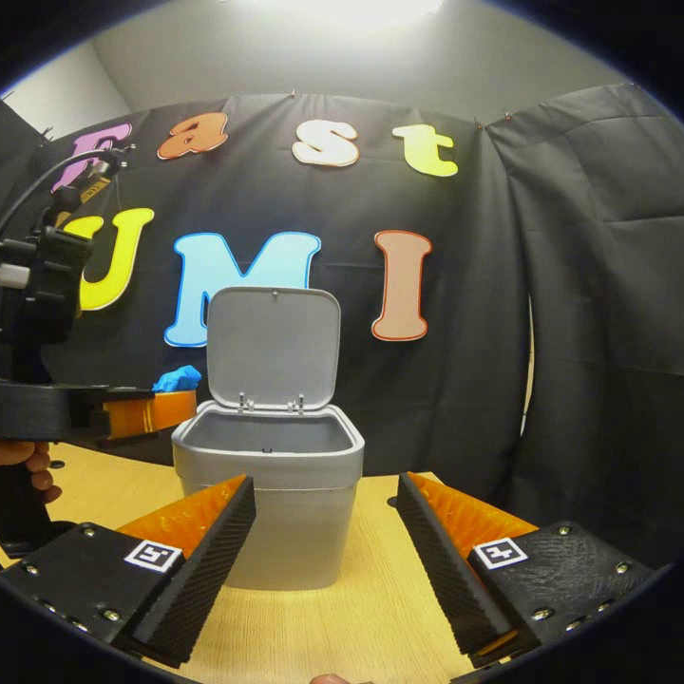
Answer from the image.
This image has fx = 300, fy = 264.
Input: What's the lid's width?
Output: About 7.6 inches
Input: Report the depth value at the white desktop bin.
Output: About 17.6 inches
